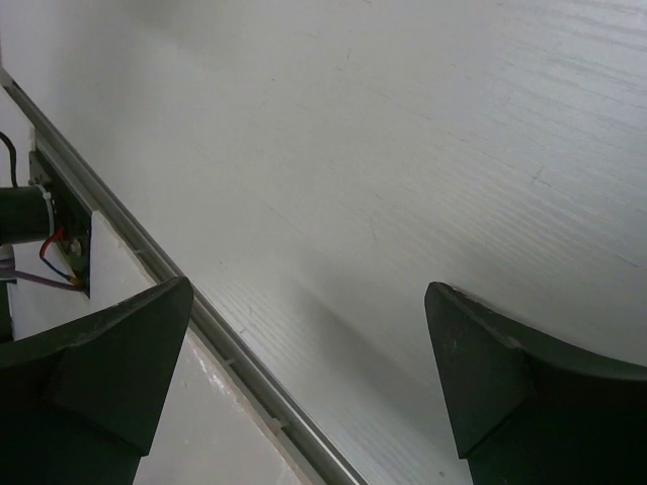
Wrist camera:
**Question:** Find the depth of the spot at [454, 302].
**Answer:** 12.3 centimetres

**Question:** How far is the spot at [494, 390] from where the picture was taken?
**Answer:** 9.2 centimetres

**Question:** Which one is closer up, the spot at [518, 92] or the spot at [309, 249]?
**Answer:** the spot at [518, 92]

